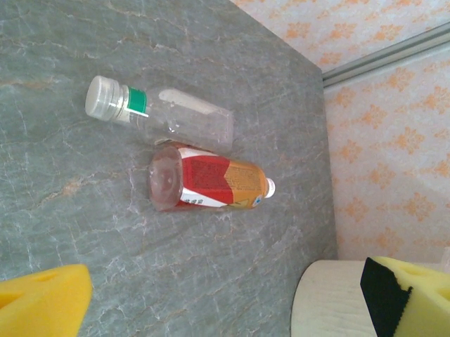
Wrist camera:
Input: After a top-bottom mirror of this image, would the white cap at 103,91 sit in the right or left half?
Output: left
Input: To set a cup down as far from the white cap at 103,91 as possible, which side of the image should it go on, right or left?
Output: right
